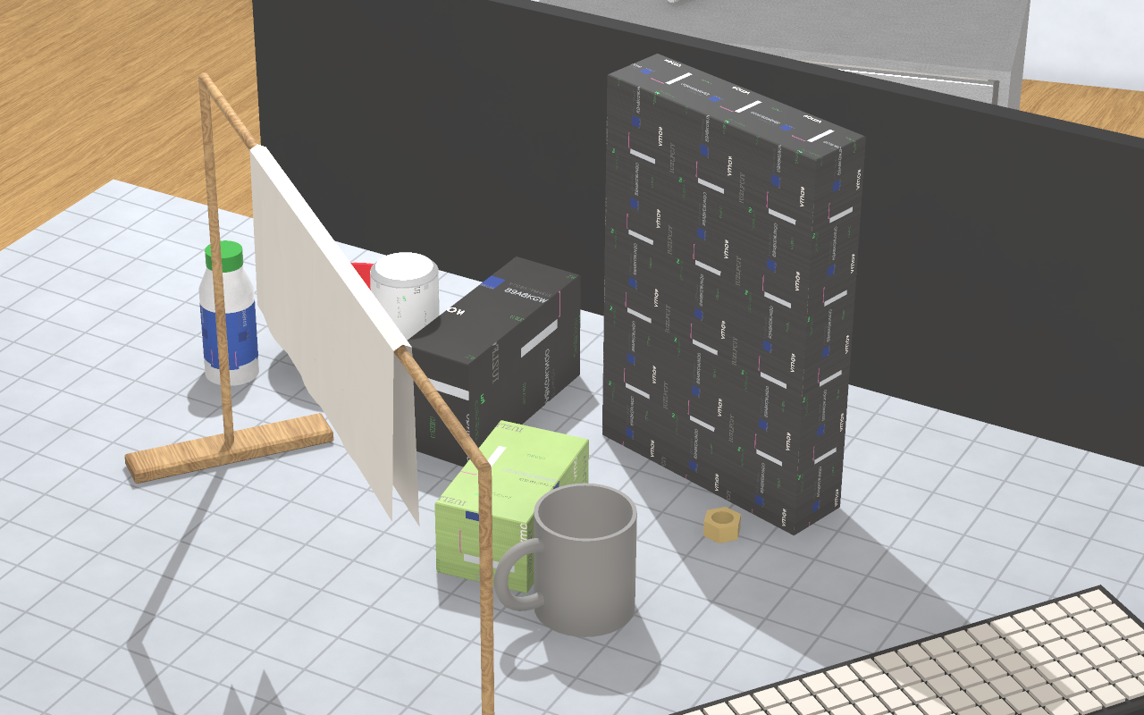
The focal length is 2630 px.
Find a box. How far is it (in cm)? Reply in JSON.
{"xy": [515, 498], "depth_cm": 189.3}
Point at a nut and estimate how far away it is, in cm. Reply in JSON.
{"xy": [722, 525], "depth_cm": 195.0}
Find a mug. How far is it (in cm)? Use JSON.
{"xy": [578, 561], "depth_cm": 182.0}
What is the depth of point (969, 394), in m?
2.403
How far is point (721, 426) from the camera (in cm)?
197.5
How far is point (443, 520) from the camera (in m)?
1.893
